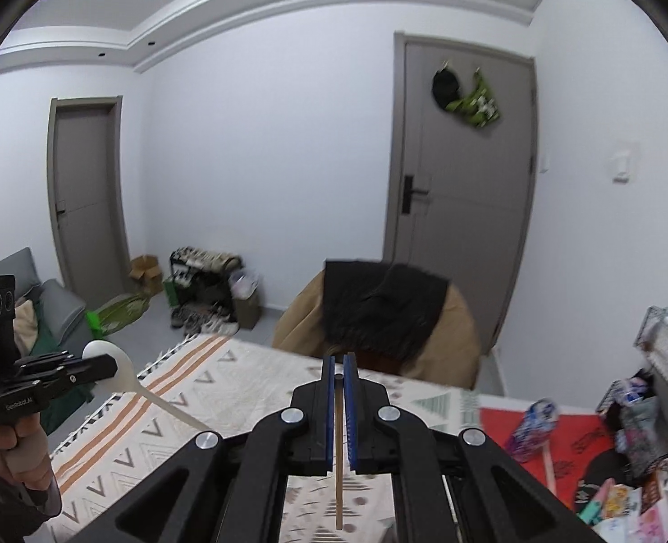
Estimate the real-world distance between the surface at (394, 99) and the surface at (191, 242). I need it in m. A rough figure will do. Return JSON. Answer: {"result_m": 1.9}
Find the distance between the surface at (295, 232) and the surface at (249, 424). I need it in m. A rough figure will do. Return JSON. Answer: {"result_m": 1.5}
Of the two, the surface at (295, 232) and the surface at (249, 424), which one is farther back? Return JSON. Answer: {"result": "surface at (295, 232)"}
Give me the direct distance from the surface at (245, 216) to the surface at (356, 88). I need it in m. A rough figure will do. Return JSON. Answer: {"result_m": 1.1}
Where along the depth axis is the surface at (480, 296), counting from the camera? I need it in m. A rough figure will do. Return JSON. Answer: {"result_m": 1.6}
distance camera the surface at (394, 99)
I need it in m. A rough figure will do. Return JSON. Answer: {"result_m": 1.4}
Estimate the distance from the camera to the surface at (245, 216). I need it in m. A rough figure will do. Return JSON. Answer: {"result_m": 1.9}
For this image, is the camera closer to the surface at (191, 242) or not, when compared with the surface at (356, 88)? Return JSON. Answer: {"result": false}
